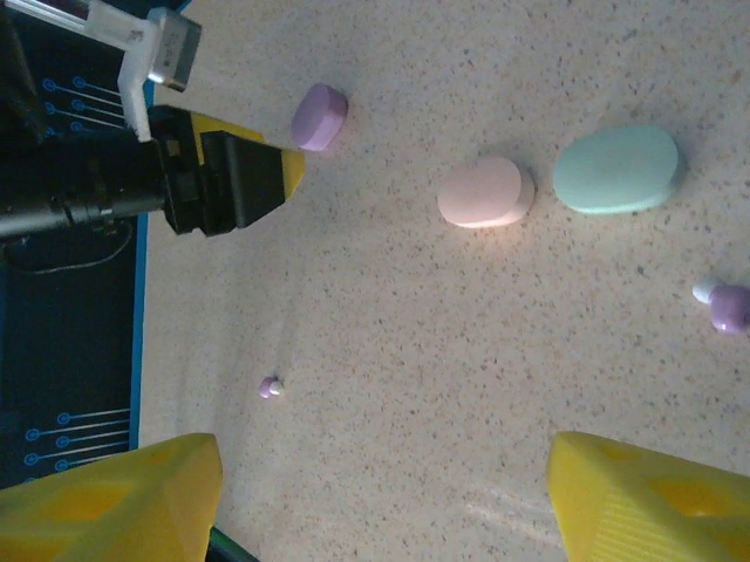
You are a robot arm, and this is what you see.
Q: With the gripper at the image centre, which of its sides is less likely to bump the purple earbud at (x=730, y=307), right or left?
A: left
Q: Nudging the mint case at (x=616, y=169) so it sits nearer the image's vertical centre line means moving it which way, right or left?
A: left
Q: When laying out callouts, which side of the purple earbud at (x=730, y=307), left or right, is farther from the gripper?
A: right
